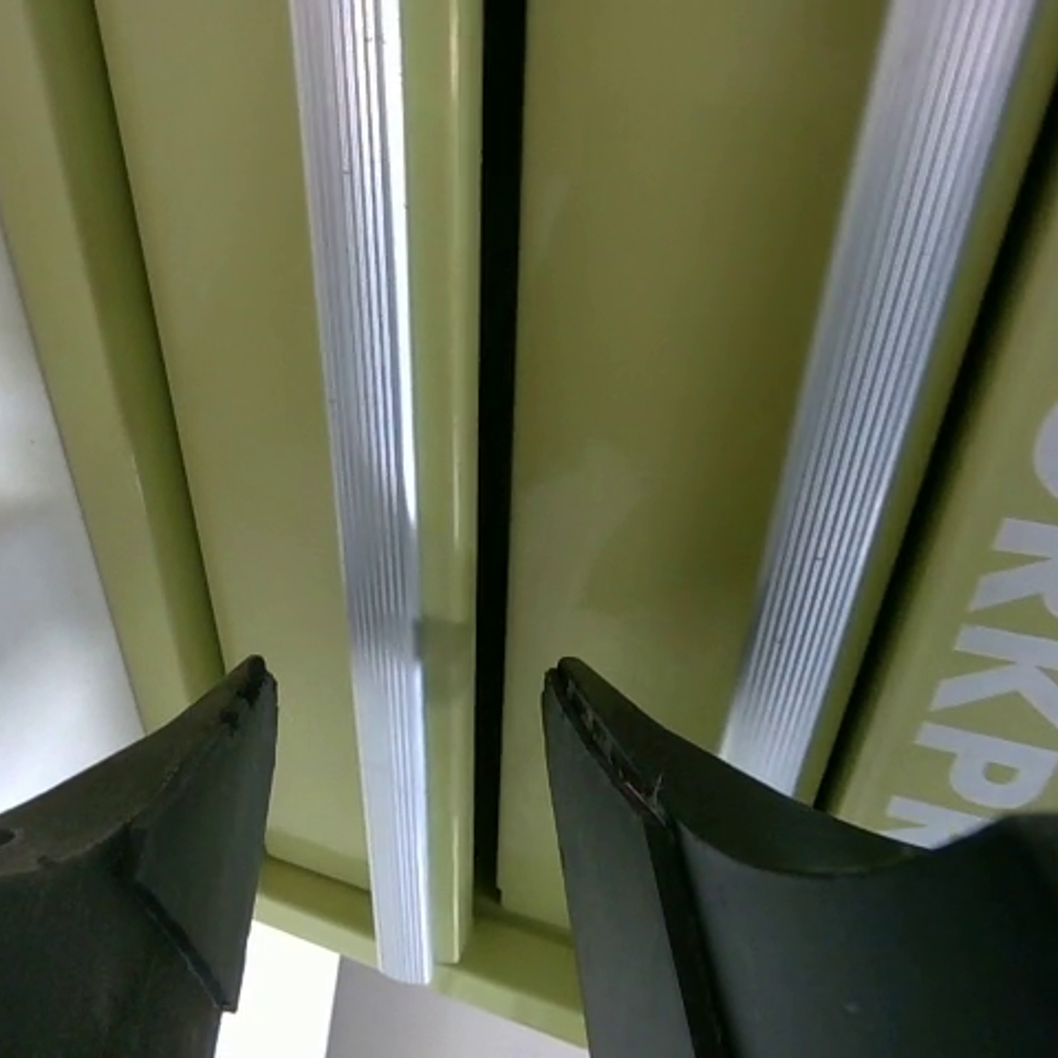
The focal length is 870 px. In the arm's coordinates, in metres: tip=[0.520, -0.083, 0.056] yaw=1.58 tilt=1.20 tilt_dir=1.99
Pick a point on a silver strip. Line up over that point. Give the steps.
Silver strip: pixel (364, 441)
Where the gripper would land: (406, 671)
Offset right in the image ≈ -0.008 m
Offset up in the image ≈ 0.044 m
Image right, in the arm's axes = (cos(yaw), sin(yaw)) = (cos(1.58), sin(1.58)) = (-0.009, 1.000)
Image up, in the arm's axes = (-sin(yaw), cos(yaw)) = (-1.000, -0.009)
Move = offset right × image right + offset up × image up = -0.008 × (-0.009, 1.000) + 0.044 × (-1.000, -0.009) = (-0.044, -0.008) m
Goal = tip + move = (0.520, -0.083) + (-0.044, -0.008) = (0.476, -0.091) m
Distance to move = √((-0.044)² + (-0.008)²) = 0.045 m
Lined up before moving (within 0.02 m)? 0.045 ≥ 0.02, so no
